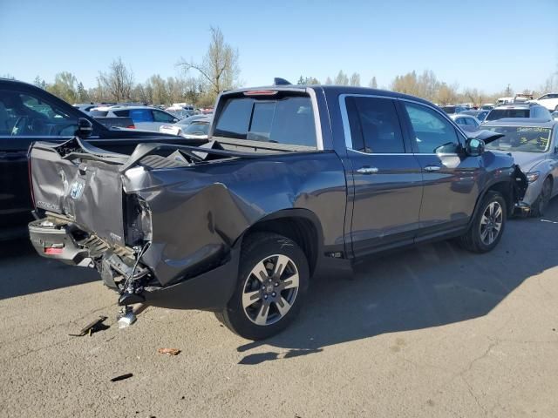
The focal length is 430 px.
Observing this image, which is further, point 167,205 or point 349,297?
point 349,297

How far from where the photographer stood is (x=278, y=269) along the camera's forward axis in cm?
340

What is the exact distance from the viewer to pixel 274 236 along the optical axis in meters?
3.35

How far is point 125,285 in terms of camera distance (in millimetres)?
2709

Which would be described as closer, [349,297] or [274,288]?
[274,288]

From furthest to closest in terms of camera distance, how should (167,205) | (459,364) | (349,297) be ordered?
(349,297) > (459,364) > (167,205)

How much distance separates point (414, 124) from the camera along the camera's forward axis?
4.52m

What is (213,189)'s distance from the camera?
2.83 metres

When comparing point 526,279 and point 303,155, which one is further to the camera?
point 526,279

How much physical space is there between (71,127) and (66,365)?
11.5 ft

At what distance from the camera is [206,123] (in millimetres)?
12820

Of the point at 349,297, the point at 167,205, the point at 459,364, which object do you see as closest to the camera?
the point at 167,205

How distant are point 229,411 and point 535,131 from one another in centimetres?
846

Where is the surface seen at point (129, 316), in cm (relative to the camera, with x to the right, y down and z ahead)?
(-93, 67, 267)

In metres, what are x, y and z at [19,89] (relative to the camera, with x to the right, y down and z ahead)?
(-3.08, -1.42, 5.10)

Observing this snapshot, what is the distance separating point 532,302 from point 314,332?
230 cm

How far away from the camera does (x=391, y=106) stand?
14.3 ft

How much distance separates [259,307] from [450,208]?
107 inches

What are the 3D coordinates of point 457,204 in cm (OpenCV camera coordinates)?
(205, -6, 495)

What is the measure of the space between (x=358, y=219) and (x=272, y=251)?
1.00m

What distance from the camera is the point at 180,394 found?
2.75m

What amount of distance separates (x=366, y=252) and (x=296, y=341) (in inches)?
45.1

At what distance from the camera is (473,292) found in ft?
14.5
